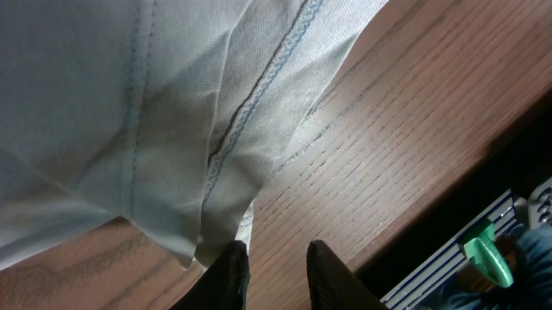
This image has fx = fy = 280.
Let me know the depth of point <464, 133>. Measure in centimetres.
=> Maybe 14.3 cm.
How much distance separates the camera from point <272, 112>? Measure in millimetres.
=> Somewhere near 87 mm.
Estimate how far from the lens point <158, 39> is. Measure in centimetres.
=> Estimated at 6.5 cm.
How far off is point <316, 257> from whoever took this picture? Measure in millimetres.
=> Roughly 81 mm from the viewpoint.
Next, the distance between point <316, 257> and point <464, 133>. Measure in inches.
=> About 4.5 in, straight-line.
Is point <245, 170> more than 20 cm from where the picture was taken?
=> no
